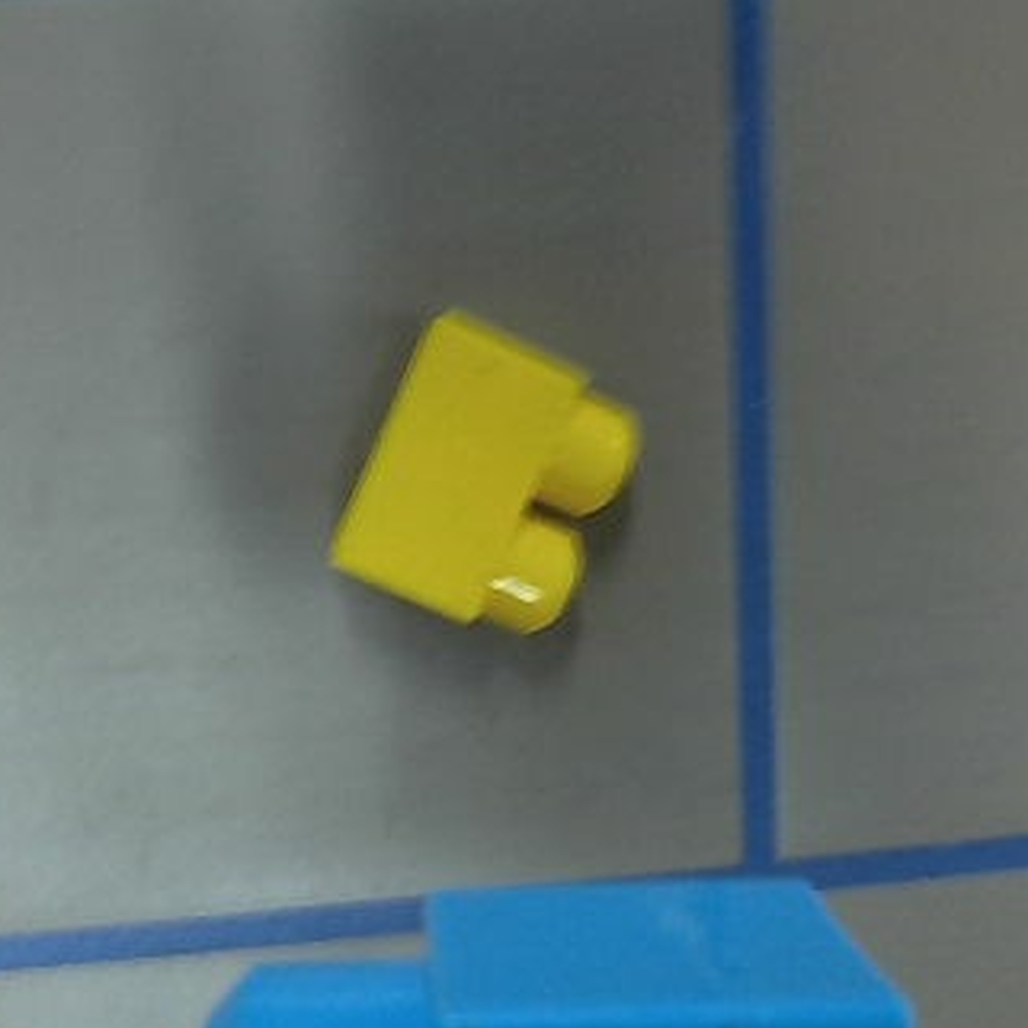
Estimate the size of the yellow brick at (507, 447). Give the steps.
Actual size ≈ 6.5 cm
Endpoints: (434, 612), (549, 354)
Apparent size = √((549 − 434)² + (612 − 354)²) = 282 px
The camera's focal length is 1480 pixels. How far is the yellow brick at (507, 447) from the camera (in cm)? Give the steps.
Distance from the camera = focal length × actual size / apparent size = 1480 × 6.5 / 282 = 34.1 cm
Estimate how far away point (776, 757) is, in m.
0.396
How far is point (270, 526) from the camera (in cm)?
37.6
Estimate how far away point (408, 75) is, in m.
0.359
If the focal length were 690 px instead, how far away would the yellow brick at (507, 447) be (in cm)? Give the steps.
Distance from the camera = focal length × actual size / apparent size = 690 × 6.5 / 282 = 15.9 cm
